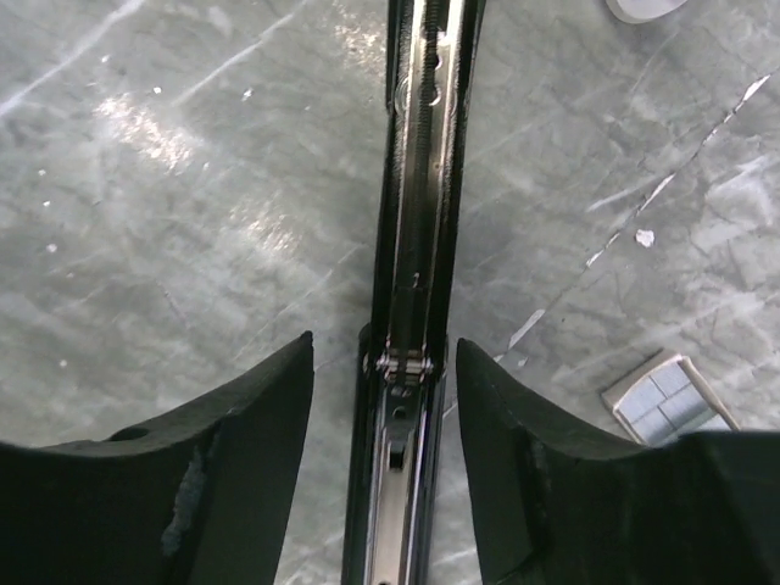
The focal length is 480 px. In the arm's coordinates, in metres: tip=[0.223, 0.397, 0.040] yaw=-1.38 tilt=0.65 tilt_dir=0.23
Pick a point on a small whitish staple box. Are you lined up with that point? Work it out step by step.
Small whitish staple box: pixel (663, 396)
Where the gripper would land, going straight down: (381, 349)
Offset right in the picture ≈ 0.101 m
Offset up in the picture ≈ -0.026 m
Picture right, in the arm's axes = (cos(yaw), sin(yaw)) = (cos(-1.38), sin(-1.38)) = (0.190, -0.982)
Picture up, in the arm's axes = (-sin(yaw), cos(yaw)) = (0.982, 0.190)
Move = offset right · picture right + offset up · picture up = 0.101 · (0.190, -0.982) + (-0.026) · (0.982, 0.190) = (-0.006, -0.104) m
Goal = tip + move = (0.223, 0.397) + (-0.006, -0.104) = (0.217, 0.293) m
Distance to move = √((-0.006)² + (-0.104)²) = 0.104 m
Lined up (within 0.02 m)? 0.104 ≥ 0.02, so no
